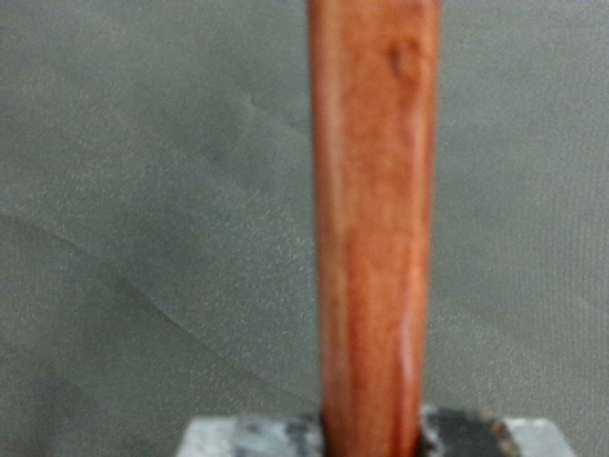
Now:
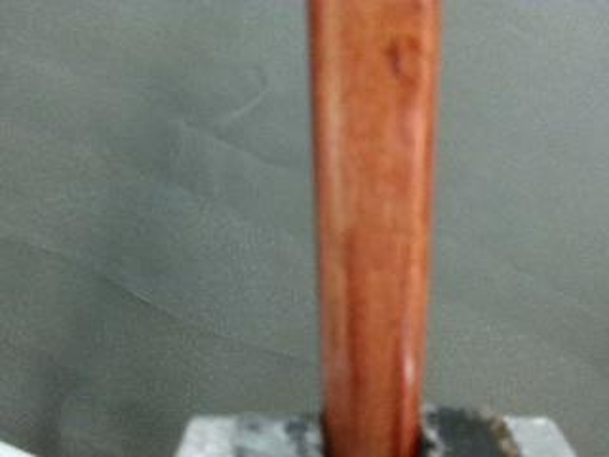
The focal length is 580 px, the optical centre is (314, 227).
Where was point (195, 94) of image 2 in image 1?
[268, 66]
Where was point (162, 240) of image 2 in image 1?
[202, 247]
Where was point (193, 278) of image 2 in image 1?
[233, 299]
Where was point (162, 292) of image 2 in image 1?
[193, 310]
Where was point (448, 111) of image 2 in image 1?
out of view
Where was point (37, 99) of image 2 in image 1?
[71, 51]
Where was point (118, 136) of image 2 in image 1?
[165, 109]
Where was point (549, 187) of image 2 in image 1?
out of view
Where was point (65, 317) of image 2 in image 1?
[73, 321]
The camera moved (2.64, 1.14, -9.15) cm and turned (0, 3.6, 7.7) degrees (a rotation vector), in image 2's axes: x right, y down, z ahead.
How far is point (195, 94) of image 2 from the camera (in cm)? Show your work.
Match in image 1: (268, 66)
Lens distortion: small
Corrected for the turn = (268, 66) rotated by (0, -3.6, -7.7) degrees = (210, 75)
Shift in y = 75 - 94 = -19 px
Pixels from centre = 75 - 227 = -152 px
Depth = (focal length · move down - pixels from centre · move ahead) / shift = (580 · 1.14 - (-152) · (-9.15)) / (-19) = (661.2 - 1390.8) / (-19) = -729.6 / (-19) = 38.4 cm
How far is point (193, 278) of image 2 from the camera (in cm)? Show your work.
Match in image 1: (233, 299)
Lens distortion: small
Corrected for the turn = (233, 299) rotated by (0, -3.6, -7.7) degrees = (206, 313)
Shift in y = 313 - 278 = 35 px
Pixels from centre = 313 - 227 = 86 px
Depth = (focal length · move down - pixels from centre · move ahead) / shift = (580 · 1.14 - 86 · (-9.15)) / 35 = (661.2 - (-786.9)) / 35 = 1448.1 / 35 = 41.4 cm
